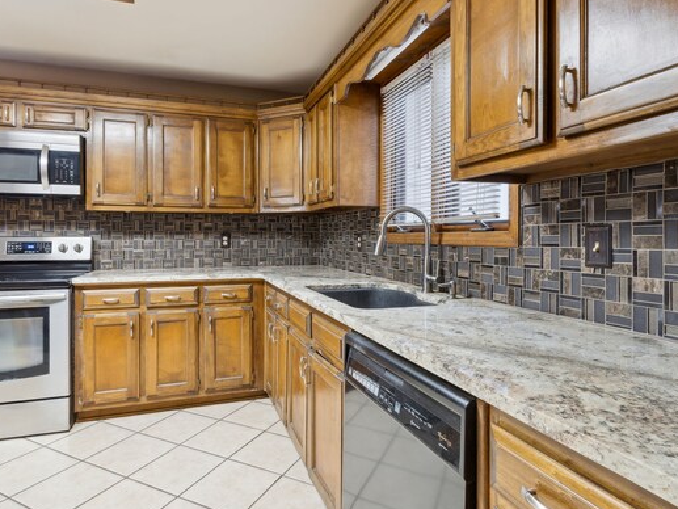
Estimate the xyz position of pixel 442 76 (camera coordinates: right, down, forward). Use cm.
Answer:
(49, -85, 204)

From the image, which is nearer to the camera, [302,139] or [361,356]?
[361,356]

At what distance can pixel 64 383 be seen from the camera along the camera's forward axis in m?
2.55

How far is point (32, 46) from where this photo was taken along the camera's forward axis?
110 inches

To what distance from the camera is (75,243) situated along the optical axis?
122 inches

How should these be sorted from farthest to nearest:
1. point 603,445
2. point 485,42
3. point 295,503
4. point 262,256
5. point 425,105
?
point 262,256
point 425,105
point 295,503
point 485,42
point 603,445

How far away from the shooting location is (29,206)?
305 cm

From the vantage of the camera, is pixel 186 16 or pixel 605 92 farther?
pixel 186 16

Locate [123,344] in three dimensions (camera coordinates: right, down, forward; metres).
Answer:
(-1.41, 0.59, 2.73)

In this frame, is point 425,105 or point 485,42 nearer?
point 485,42

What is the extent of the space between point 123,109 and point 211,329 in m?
1.72

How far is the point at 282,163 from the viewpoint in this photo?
3.33m

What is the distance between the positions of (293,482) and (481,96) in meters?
1.86

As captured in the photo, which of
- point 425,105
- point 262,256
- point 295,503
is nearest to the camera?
point 295,503

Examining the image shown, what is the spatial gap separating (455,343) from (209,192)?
2645mm

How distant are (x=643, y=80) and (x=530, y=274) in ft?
2.78

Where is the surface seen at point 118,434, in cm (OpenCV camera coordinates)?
(-133, 109, 251)

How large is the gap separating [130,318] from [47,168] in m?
1.16

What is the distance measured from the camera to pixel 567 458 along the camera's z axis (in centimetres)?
66

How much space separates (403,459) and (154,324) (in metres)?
2.19

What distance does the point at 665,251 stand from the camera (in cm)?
114

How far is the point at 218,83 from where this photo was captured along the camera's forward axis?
355 centimetres

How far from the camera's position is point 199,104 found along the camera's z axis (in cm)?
322
